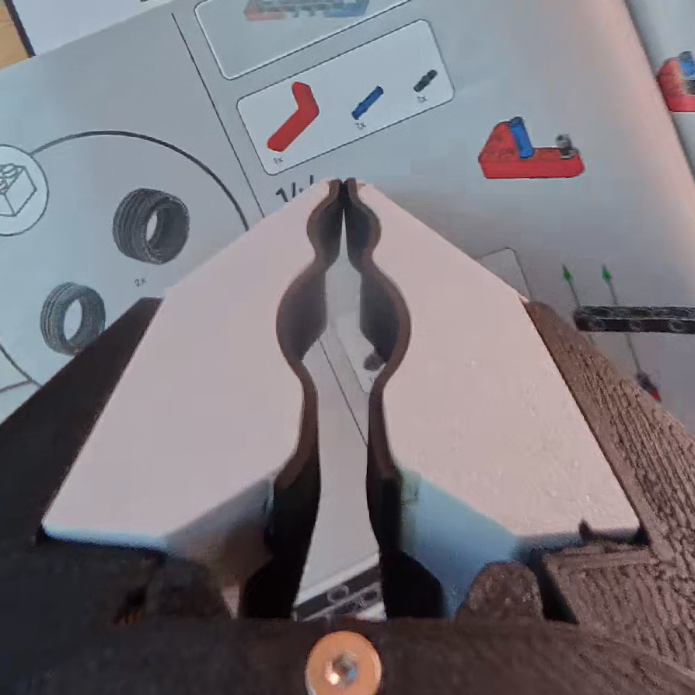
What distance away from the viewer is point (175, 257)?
6.58 inches

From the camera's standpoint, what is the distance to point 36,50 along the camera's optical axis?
0.158m

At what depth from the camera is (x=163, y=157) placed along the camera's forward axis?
6.29 inches

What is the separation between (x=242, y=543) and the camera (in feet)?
0.241

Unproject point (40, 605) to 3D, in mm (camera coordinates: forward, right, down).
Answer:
(63, -28, 23)

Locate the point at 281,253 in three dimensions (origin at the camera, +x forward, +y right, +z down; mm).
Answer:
(105, -11, -17)

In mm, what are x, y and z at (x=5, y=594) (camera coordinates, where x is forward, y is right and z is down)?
(64, -32, 22)

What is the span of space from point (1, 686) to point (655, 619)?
5.7cm

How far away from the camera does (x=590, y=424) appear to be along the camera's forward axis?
0.259ft

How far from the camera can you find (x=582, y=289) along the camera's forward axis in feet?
0.572

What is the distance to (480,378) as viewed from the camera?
0.277ft

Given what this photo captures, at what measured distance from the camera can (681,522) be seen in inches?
2.74

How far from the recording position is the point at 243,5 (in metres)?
0.149
